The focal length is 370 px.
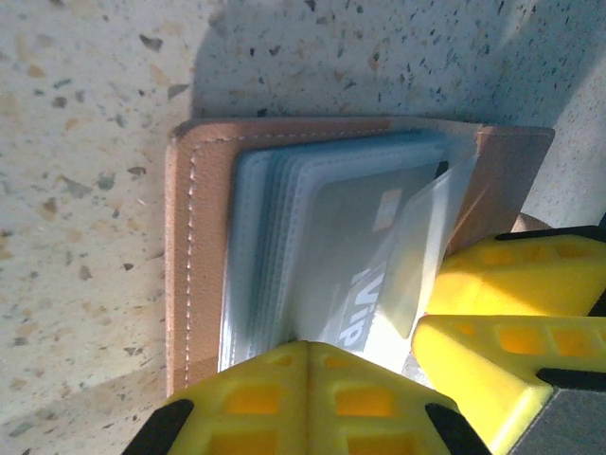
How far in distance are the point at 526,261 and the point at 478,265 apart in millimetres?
17

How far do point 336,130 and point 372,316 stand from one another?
0.198 ft

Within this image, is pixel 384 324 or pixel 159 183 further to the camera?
pixel 384 324

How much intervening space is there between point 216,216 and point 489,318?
8.6 centimetres

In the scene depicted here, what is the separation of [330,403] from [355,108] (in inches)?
2.53

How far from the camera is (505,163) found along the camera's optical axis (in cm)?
13.6

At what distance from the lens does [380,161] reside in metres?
0.081

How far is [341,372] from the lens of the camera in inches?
2.90

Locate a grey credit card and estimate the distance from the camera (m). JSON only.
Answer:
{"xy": [350, 237], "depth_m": 0.086}

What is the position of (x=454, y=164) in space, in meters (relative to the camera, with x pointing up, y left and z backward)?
(0.018, -0.044, -0.105)

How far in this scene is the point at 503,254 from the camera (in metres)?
0.136

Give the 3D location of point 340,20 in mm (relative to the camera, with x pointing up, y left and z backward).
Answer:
(42, -8, -74)

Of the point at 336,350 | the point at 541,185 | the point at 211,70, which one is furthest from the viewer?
the point at 541,185

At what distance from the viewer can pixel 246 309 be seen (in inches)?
3.16

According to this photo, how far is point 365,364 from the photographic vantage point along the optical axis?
0.076m

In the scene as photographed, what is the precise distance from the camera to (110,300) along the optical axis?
68mm

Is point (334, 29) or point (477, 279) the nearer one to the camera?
point (334, 29)

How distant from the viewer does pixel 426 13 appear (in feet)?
0.295
